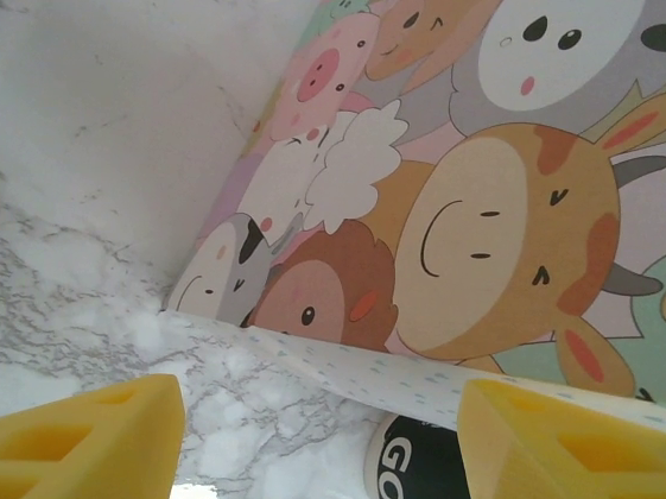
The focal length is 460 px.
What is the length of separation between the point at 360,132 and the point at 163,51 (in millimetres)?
95

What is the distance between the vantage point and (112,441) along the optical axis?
0.212 ft

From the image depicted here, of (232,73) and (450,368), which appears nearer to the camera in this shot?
(450,368)

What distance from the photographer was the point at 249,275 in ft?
0.51

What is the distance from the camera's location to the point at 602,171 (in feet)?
0.29

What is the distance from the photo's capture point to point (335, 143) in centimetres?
15.7

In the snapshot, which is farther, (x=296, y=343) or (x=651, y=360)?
(x=296, y=343)

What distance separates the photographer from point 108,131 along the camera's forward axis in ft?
0.56

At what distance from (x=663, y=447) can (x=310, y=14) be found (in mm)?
236

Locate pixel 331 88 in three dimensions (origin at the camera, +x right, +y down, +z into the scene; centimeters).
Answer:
(-0.1, -6.2, 18.0)

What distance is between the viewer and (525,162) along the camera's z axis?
0.334 ft

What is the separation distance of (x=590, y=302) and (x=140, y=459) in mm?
80

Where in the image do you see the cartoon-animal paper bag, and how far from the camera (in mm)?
(474, 212), 105 mm

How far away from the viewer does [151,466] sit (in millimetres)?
78

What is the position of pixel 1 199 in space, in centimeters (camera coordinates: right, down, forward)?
(-10.9, -1.7, 14.7)

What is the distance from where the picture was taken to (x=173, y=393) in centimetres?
8.9

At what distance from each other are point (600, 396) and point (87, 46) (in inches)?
7.37
